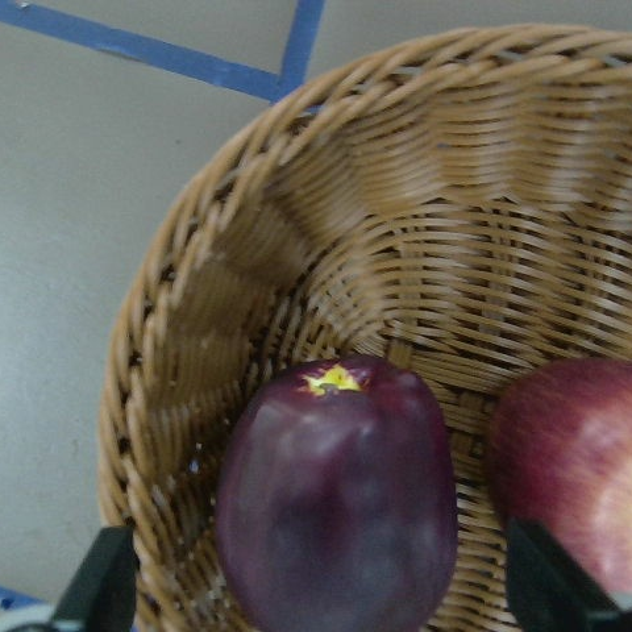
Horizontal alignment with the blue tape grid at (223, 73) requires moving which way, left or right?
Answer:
Looks like left.
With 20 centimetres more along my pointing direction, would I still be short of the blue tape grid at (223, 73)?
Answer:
No
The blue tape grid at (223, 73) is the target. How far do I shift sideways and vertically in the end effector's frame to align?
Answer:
Go 3.0 centimetres to the left and 14.1 centimetres up.
